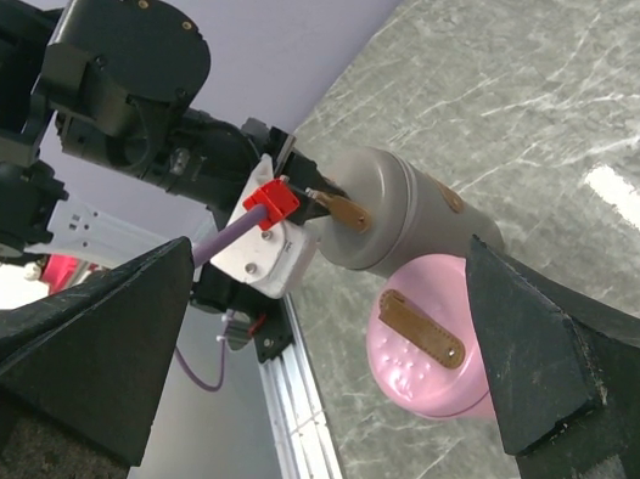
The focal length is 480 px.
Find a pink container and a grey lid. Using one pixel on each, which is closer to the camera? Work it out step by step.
Pink container: pixel (433, 392), depth ~ 29.6 cm
Grey lid: pixel (371, 174), depth ~ 40.0 cm
Depths: 29.6 < 40.0
Closer to the camera: pink container
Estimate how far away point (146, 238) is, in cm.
55.9
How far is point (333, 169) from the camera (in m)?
0.44
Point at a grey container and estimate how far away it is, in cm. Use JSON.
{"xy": [422, 219], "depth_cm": 40.1}
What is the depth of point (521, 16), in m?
0.58
